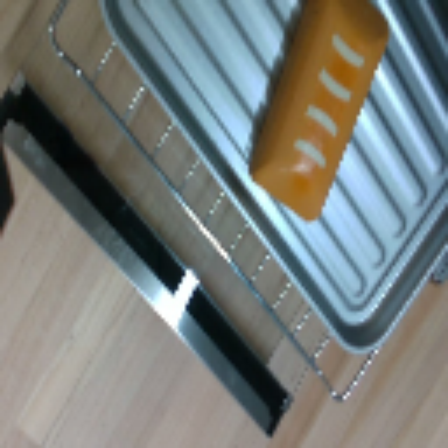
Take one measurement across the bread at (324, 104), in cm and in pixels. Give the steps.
Actual span ≈ 4.6 cm
Edge pixels: (278, 88), (354, 116)
Span in the image = sqrt((354 - 278)^2 + (116 - 88)^2) = 81 px
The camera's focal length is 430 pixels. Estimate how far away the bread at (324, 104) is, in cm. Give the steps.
Depth = focal length * actual span / span in the image = 430 * 4.6 / 81 = 24.4 cm
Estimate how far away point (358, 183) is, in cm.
29.4
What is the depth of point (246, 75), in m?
0.268
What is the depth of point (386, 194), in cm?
30.0
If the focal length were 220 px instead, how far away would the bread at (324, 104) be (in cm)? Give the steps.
Depth = focal length * actual span / span in the image = 220 * 4.6 / 81 = 12.5 cm
